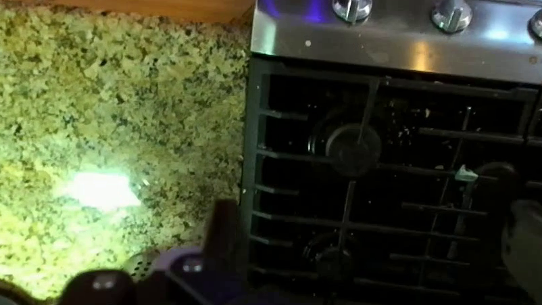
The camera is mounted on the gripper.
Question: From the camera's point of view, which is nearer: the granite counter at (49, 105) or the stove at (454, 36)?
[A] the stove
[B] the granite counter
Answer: [A]

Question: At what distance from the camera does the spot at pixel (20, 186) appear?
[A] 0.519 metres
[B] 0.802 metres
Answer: [B]

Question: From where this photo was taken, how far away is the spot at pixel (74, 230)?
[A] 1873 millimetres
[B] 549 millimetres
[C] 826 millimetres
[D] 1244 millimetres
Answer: [C]

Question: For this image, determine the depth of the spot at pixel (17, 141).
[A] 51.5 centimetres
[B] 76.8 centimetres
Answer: [B]

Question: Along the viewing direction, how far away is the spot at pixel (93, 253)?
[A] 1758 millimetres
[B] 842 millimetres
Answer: [B]

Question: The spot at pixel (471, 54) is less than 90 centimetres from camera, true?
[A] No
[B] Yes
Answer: [B]

